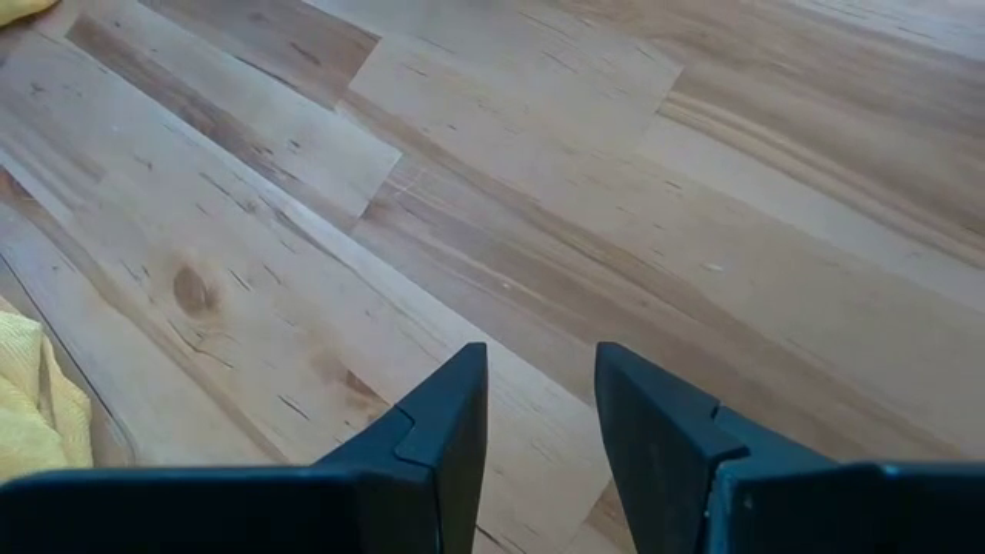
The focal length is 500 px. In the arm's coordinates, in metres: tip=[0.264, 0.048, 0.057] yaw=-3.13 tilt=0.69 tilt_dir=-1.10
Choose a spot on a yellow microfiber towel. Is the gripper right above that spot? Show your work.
Yellow microfiber towel: at (46, 410)
Going straight down, the gripper lands at: (602, 379)
Offset right in the picture ≈ -0.257 m
Offset up in the picture ≈ -0.012 m
Picture right, in the arm's axes = (cos(yaw), sin(yaw)) = (cos(-3.13), sin(-3.13)) = (-1.000, -0.012)
Picture up, in the arm's axes = (-sin(yaw), cos(yaw)) = (0.012, -1.000)
Move = offset right × picture right + offset up × picture up = -0.257 × (-1.000, -0.012) + (-0.012) × (0.012, -1.000) = (0.257, 0.015) m
New position = tip + move = (0.264, 0.048) + (0.257, 0.015) = (0.521, 0.063) m
Distance to move = √(0.257² + 0.015²) = 0.257 m
Lined up (within 0.02 m)? 0.257 ≥ 0.02, so no
